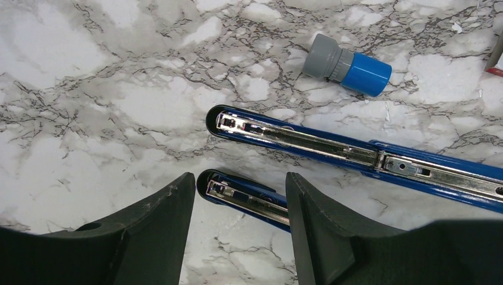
Prompt: How far must the end effector move forward until its tips are level with the small blue-capped grey cylinder at column 362, row 73 in inches? Answer in JSON.
Response: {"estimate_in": 3.4}

Prompt: Work out how far left or right the small blue-capped grey cylinder at column 362, row 73 is from the claw. (Unit: inches) Answer in JSON. Use signs: + is right.
Response: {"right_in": 3.6}

